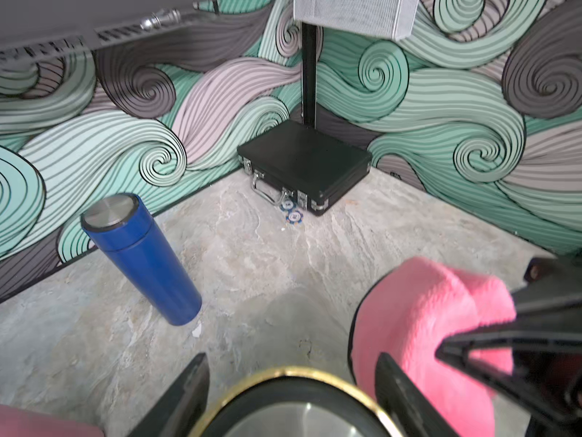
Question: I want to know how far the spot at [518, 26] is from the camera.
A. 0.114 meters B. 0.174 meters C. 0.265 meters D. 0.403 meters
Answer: D

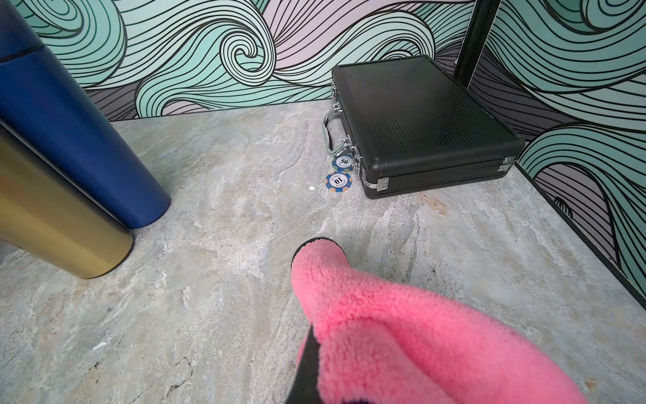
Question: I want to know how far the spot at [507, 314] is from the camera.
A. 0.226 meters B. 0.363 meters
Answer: A

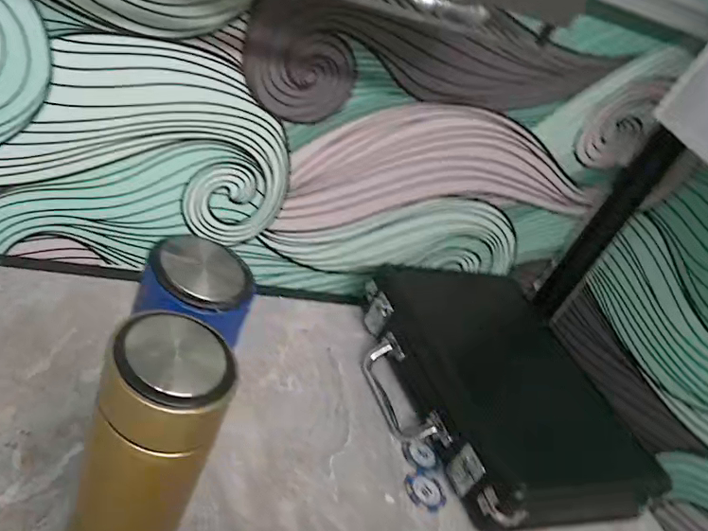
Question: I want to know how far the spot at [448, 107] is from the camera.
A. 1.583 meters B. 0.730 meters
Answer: B

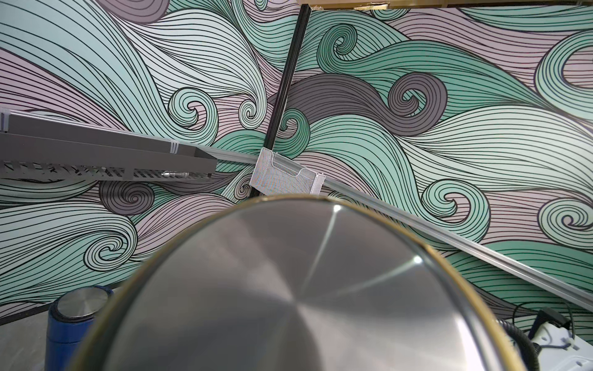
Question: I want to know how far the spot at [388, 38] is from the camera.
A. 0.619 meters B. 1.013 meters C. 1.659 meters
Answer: A

